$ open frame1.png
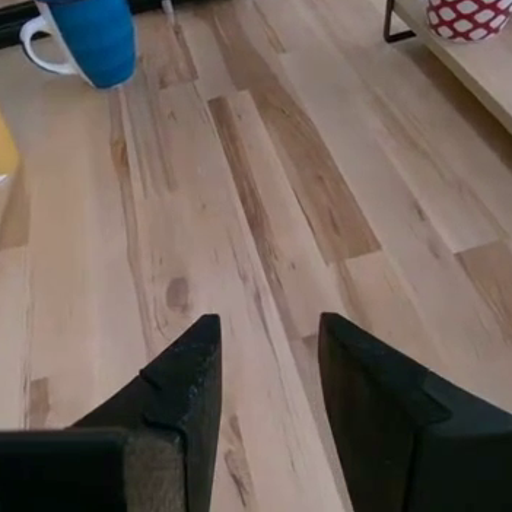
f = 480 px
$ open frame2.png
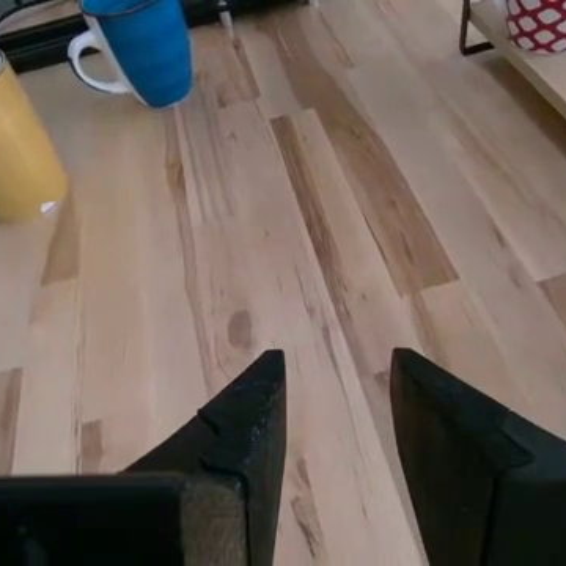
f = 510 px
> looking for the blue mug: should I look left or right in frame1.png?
left
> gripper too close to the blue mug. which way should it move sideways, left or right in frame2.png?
right
